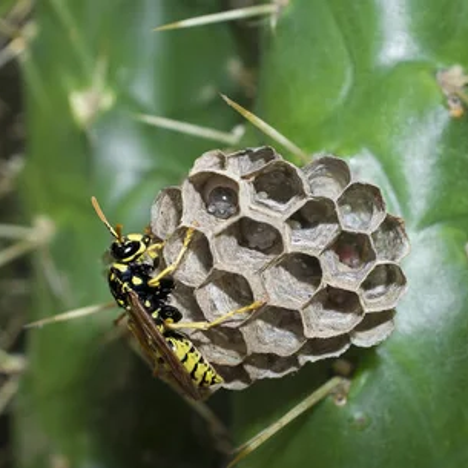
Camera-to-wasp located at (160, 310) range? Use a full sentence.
The camera is separated from the wasp located at (160, 310) by 11.9 centimeters.

